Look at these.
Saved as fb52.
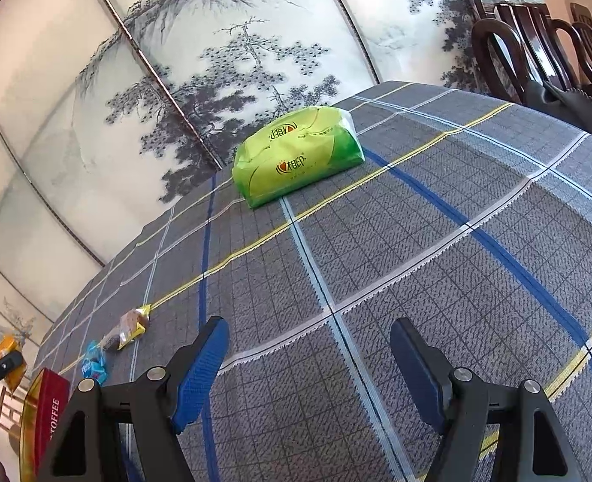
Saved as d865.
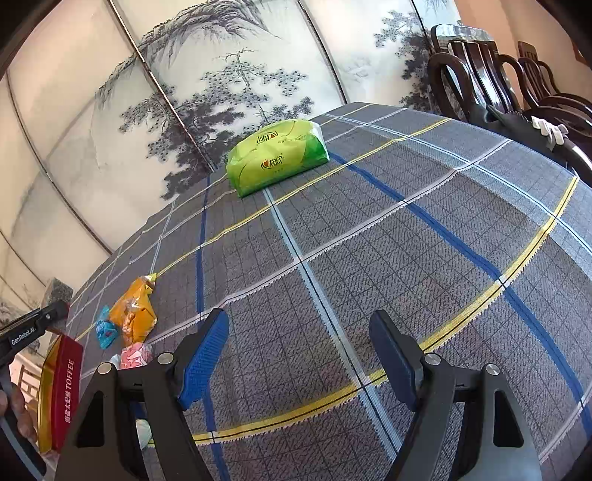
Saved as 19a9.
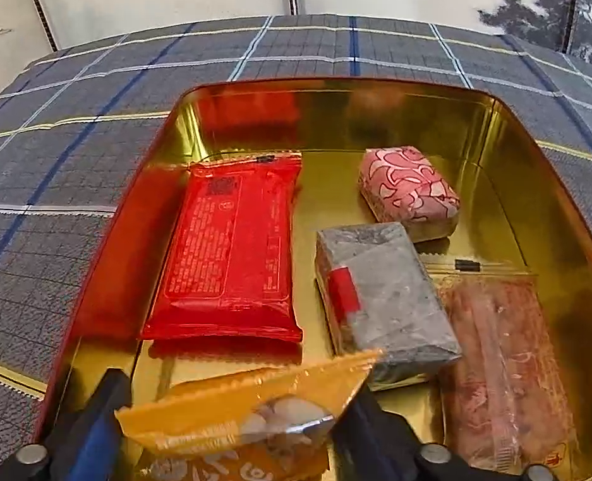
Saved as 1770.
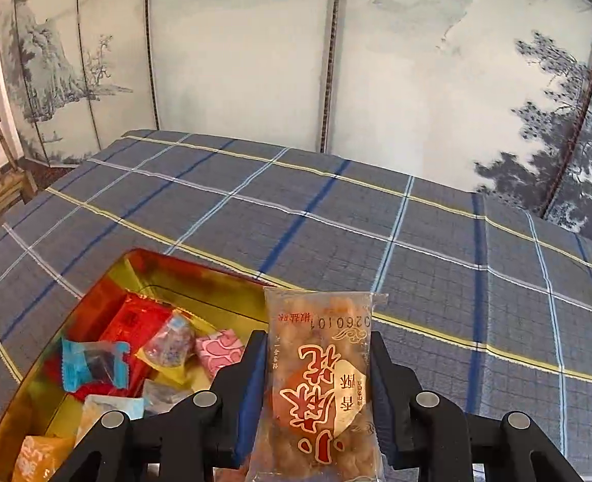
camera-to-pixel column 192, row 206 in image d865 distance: 403 millimetres
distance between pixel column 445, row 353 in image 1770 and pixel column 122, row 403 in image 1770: 243 millimetres
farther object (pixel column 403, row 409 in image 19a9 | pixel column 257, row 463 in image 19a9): Pixel column 403, row 409 in image 19a9
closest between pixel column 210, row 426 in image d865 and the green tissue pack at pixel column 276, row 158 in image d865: Pixel column 210, row 426 in image d865
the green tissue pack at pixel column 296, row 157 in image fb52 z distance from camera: 251 millimetres
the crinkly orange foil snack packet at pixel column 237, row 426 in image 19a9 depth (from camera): 86 millimetres
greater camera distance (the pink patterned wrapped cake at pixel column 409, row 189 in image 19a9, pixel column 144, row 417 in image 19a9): The pink patterned wrapped cake at pixel column 409, row 189 in image 19a9
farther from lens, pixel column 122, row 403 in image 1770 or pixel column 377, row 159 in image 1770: Pixel column 377, row 159 in image 1770
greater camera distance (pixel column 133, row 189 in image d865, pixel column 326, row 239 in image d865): Pixel column 133, row 189 in image d865
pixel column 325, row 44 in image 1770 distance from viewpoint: 521 millimetres
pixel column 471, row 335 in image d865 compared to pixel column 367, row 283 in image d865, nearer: Pixel column 471, row 335 in image d865
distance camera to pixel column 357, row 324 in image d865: 129 millimetres
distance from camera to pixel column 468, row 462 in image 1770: 48 millimetres
